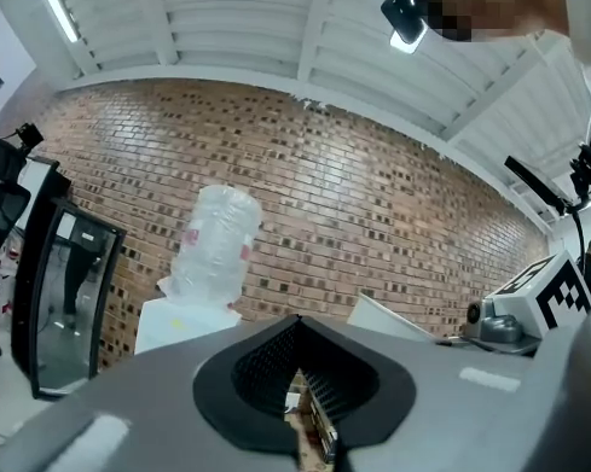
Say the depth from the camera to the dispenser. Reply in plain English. Depth: 18 inches.
